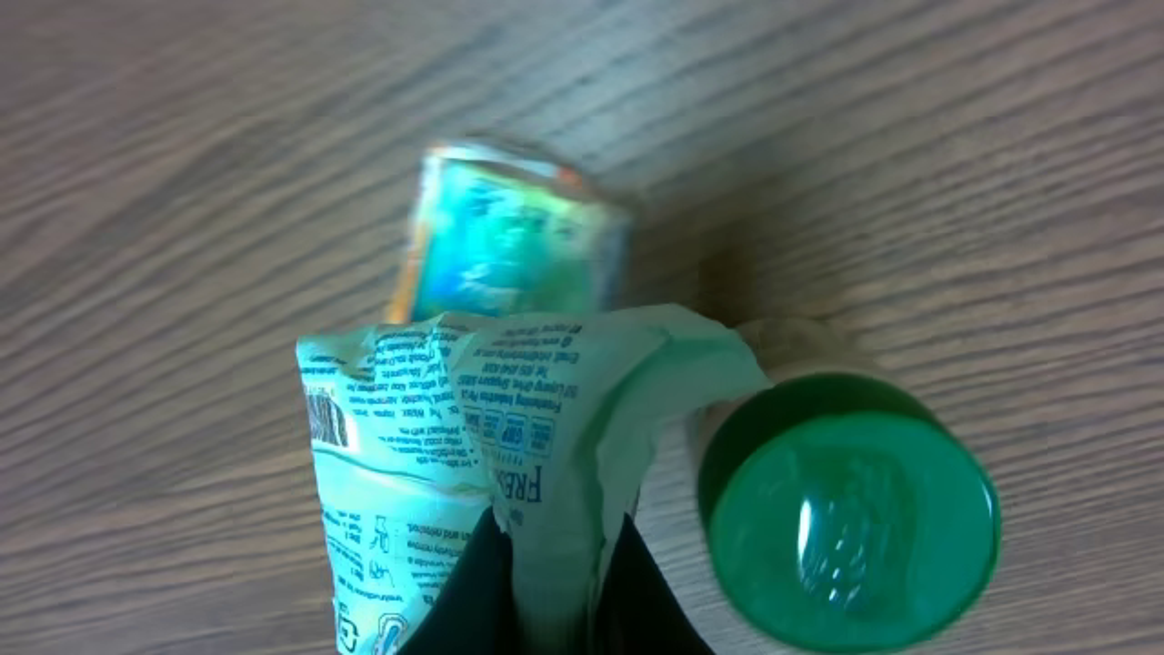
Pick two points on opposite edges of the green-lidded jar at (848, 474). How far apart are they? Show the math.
Real size ~ 6.6 cm
Endpoints: (739, 610), (912, 397)
Size in pixels = sqrt((912 - 739)**2 + (610 - 397)**2) = 274 px
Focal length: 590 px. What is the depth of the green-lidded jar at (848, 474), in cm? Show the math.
Distance from the camera = focal length * real size / size in pixels = 590 * 6.6 / 274 = 14.2 cm
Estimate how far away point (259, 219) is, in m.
0.22
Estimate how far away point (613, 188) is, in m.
0.20
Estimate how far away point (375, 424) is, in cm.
11.3
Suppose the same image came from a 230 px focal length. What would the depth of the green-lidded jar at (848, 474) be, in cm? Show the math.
Distance from the camera = focal length * real size / size in pixels = 230 * 6.6 / 274 = 5.5 cm
